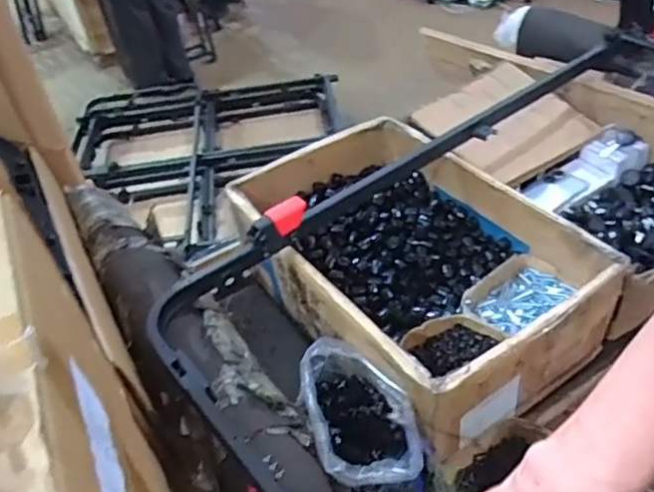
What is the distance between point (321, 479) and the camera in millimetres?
640

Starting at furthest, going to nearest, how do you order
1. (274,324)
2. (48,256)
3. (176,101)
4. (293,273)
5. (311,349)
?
(176,101) → (274,324) → (293,273) → (311,349) → (48,256)

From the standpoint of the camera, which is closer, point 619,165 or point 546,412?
point 546,412

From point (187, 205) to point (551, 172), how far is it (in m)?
1.415

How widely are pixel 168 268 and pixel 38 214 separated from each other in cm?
18.1

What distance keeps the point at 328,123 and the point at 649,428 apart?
7.027 ft

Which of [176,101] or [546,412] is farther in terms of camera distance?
[176,101]

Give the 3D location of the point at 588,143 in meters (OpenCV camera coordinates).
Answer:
(0.472, -0.185, 1.104)

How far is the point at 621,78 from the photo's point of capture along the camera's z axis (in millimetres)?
1174

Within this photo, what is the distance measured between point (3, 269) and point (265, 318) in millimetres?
647

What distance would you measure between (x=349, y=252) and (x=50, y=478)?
747 millimetres

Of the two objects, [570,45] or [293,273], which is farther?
[570,45]

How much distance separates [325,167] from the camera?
1.135 metres

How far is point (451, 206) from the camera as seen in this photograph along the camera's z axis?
1044mm

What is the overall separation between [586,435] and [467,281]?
56.6 centimetres

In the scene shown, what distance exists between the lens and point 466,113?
121.9 cm

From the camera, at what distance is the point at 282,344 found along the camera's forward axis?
3.237 ft

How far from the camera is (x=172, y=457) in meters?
0.705

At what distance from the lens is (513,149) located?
1049mm

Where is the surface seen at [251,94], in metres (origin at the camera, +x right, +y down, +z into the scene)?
(-0.333, -0.670, 2.723)

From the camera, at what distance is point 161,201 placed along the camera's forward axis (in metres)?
2.212

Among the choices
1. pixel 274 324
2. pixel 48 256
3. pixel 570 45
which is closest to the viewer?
pixel 48 256

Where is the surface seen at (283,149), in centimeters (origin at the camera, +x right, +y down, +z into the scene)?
(-16.2, -36.1, 229.3)
